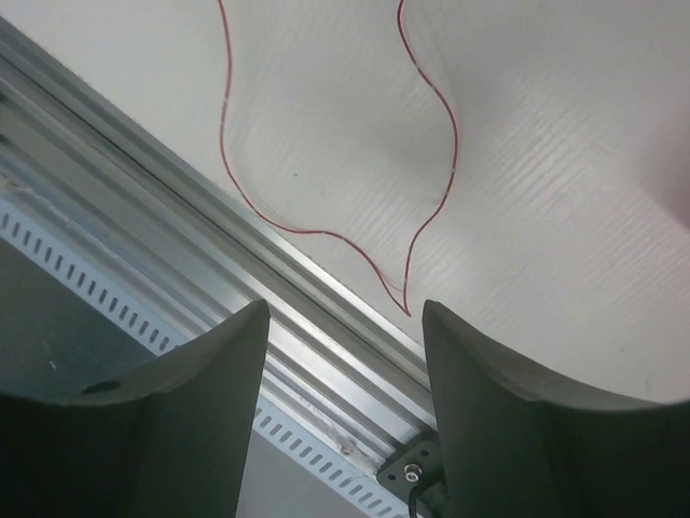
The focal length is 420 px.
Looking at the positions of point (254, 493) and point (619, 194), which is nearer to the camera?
point (619, 194)

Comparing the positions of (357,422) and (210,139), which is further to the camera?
(357,422)

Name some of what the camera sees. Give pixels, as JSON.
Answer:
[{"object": "red strand", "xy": [455, 152]}]

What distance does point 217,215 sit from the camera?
0.966 feet

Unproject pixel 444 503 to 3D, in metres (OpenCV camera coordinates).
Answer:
(0.078, 0.188, 0.329)

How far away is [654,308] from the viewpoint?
0.24 meters

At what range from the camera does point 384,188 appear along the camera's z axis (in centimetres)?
25.7

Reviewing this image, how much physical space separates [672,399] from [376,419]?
0.640 ft

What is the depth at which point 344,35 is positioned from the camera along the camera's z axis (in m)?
0.23

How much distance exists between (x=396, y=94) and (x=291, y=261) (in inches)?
5.04

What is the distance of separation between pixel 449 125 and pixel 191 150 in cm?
16.7

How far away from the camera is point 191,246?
309 mm

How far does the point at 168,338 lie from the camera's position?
1.144ft

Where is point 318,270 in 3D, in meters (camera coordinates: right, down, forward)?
(-0.019, 0.004, 0.290)

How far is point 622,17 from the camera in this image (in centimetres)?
19.8

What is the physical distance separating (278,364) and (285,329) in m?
0.03

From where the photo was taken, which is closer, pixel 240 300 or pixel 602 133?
pixel 602 133

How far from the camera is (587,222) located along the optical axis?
236 mm
